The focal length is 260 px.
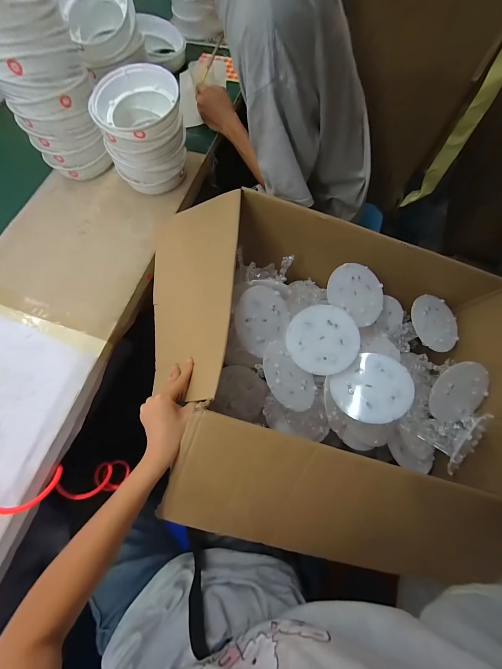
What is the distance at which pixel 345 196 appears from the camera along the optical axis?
61.0 cm

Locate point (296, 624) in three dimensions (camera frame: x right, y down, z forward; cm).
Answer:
(4.8, 30.6, 27.4)

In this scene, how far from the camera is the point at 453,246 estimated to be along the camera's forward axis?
1305 mm

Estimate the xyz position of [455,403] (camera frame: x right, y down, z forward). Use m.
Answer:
(0.404, 0.137, 0.511)

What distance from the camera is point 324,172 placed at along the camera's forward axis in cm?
54.1

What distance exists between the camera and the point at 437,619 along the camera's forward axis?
0.268 metres

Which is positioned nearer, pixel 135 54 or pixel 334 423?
pixel 334 423

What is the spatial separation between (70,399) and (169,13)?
114.2 centimetres

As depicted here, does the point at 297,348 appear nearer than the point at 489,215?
Yes

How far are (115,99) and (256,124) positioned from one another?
1.000 ft

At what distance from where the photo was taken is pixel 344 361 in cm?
47.3

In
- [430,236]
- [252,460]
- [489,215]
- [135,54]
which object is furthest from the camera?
[430,236]

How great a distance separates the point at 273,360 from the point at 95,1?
2.759ft

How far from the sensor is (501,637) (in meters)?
0.237

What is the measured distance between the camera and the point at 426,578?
0.515 m

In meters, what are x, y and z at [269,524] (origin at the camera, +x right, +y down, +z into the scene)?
(0.028, 0.287, 0.391)

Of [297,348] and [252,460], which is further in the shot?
[297,348]

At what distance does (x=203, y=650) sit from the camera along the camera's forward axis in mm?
344

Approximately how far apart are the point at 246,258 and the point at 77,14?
61.9 centimetres

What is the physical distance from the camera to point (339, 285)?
1.720 ft

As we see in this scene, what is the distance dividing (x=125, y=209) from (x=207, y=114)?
0.313m

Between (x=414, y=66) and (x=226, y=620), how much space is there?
1344 millimetres

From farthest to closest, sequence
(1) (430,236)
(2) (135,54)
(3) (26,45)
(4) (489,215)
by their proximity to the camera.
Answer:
1. (1) (430,236)
2. (4) (489,215)
3. (2) (135,54)
4. (3) (26,45)
